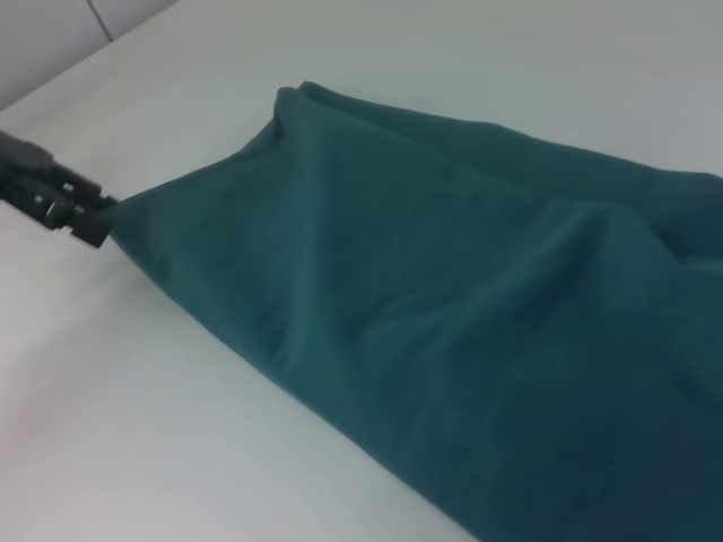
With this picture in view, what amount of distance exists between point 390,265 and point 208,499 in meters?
0.160

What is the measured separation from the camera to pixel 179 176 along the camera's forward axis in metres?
0.543

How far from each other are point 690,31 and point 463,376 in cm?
31.1

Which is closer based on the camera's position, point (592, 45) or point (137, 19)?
point (592, 45)

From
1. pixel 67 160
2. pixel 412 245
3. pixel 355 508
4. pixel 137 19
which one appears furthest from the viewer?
pixel 137 19

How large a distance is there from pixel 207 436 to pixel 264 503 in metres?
0.056

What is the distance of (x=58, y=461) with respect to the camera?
0.381 m

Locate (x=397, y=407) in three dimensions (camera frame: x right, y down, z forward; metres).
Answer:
(0.014, 0.064, 0.329)

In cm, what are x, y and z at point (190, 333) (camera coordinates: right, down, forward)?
(-10.7, 3.6, 41.4)

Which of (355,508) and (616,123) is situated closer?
(355,508)

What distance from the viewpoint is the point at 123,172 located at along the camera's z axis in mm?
574

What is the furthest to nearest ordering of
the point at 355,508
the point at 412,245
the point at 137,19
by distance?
1. the point at 137,19
2. the point at 412,245
3. the point at 355,508

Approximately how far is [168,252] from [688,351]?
0.318 metres

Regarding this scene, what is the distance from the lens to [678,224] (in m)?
0.359

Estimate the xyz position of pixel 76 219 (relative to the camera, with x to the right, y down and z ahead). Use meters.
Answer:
(-0.174, -0.032, 0.412)

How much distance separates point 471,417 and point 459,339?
0.145 feet

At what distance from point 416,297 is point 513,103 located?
0.181m

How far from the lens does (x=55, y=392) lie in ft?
1.374

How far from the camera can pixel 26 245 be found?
21.29 inches

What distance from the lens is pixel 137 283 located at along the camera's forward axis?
1.525 feet

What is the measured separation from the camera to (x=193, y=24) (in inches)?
29.27

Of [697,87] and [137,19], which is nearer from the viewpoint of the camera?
[697,87]

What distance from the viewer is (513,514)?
28.2cm
